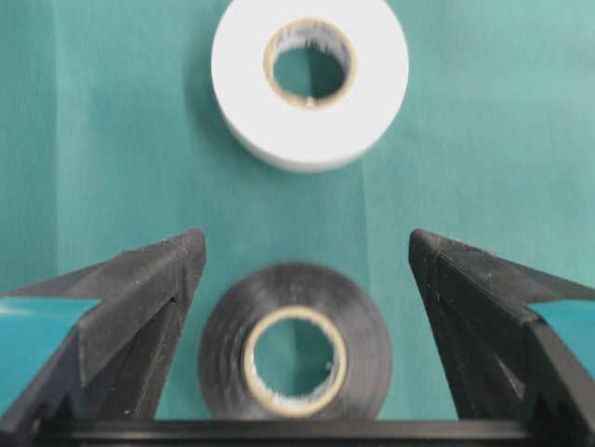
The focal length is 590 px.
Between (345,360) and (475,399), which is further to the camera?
(345,360)

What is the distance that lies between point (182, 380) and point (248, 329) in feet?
0.121

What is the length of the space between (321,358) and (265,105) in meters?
0.100

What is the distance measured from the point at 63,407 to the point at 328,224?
157 mm

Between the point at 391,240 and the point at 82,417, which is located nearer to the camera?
the point at 82,417

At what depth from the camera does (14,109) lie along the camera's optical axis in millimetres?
235

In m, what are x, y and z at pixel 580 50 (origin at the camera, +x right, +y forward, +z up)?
(0.127, 0.254, 0.073)

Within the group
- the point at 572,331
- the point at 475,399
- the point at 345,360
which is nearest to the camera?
the point at 572,331

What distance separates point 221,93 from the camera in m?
0.224

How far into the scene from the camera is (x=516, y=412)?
4.70 inches

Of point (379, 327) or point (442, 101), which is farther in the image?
point (442, 101)

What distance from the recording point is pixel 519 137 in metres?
0.247

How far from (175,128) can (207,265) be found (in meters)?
0.057

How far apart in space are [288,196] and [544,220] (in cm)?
10.6

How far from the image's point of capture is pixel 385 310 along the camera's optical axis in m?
0.234

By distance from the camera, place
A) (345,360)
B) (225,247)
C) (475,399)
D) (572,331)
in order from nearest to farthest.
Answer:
(572,331) → (475,399) → (345,360) → (225,247)

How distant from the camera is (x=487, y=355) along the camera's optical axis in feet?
0.423

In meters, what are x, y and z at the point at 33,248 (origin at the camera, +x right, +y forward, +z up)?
(-0.098, 0.228, -0.011)

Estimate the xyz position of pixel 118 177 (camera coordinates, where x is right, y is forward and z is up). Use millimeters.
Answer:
(-67, 235, 17)

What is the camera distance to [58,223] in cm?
23.0

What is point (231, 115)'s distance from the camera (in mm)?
223

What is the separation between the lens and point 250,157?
9.43 inches

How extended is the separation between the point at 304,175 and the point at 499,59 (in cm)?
9.8
